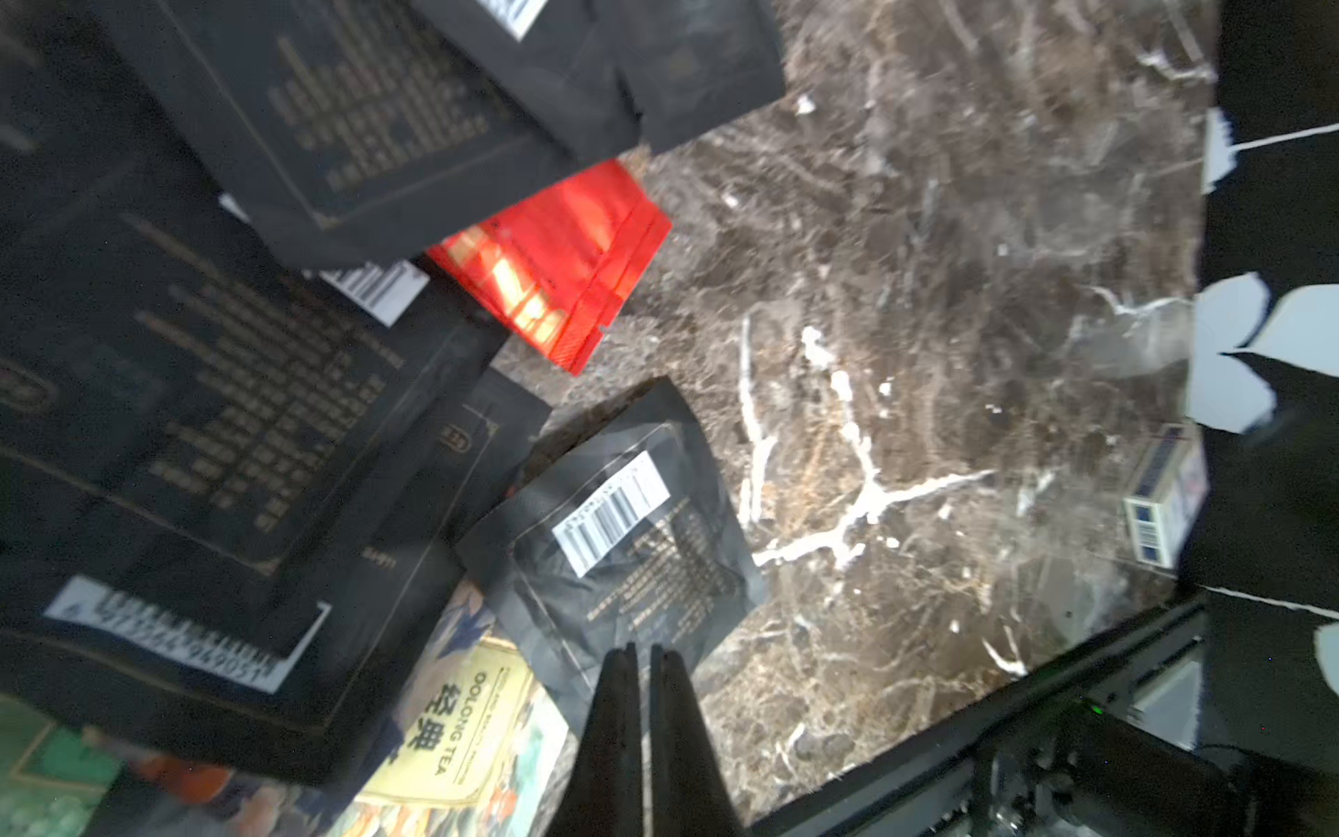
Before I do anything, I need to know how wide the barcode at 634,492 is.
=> ~16 millimetres.
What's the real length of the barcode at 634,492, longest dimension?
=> ~35 millimetres.
